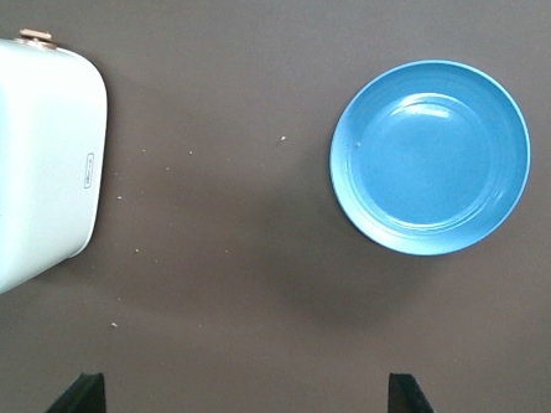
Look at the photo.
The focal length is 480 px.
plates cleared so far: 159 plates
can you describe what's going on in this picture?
a shiny blue plate and part of a white, rounded appliance sit on a plain brownish-grey surface. a few small pale crumbs are scattered between them, and two dark gripper fingers show at the bottom edge.
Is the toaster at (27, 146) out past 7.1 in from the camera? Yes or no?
Yes.
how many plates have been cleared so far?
159 plates have been cleared so far.
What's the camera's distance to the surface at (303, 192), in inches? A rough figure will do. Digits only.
21
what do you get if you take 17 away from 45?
45 minus 17 is 28.
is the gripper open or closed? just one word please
open
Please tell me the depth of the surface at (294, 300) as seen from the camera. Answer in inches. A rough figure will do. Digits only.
22
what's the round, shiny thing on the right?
it's a blue plate.
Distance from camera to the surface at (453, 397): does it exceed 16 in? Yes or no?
Yes.
